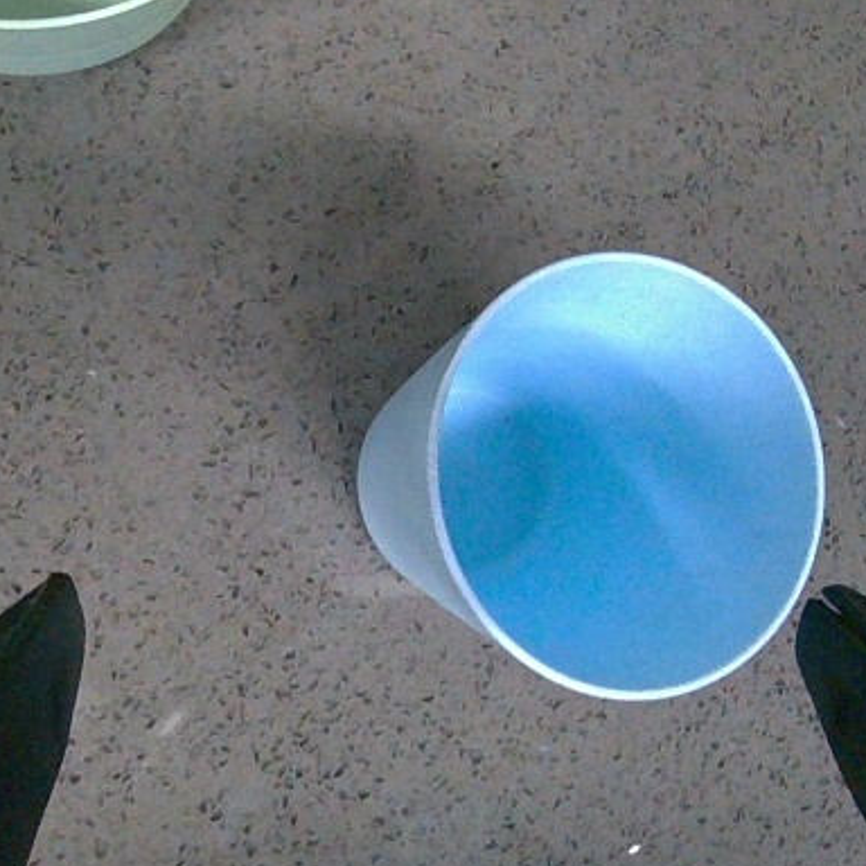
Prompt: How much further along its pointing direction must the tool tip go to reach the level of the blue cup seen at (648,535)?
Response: 0.078m

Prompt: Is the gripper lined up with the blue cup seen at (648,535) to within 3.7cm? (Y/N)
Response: N

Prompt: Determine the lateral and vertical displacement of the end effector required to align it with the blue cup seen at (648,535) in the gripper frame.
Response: 0.055m to the right, then 0.049m down

